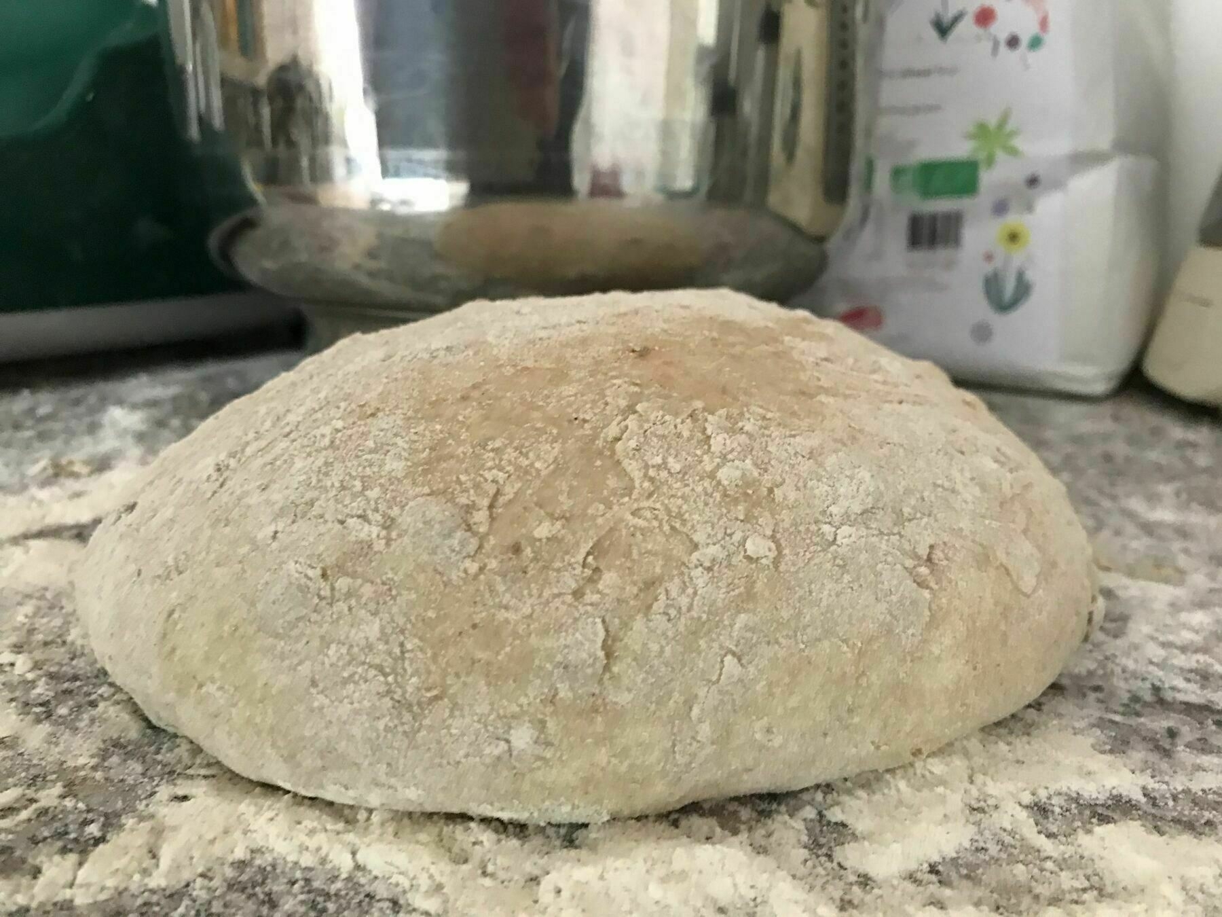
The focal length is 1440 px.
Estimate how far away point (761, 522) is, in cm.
30.6
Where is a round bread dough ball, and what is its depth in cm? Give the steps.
Location: (590, 562)
Edges: (77, 585), (1089, 548)
Apparent span = sqrt((1089 - 77)^2 + (585 - 548)^2) = 1013 px
Actual span: about 21.5 cm
Distance = focal length * actual span / apparent span = 1440 * 21.5 / 1013 = 30.6 cm
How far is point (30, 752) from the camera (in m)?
0.307
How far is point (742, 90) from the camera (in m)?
0.424
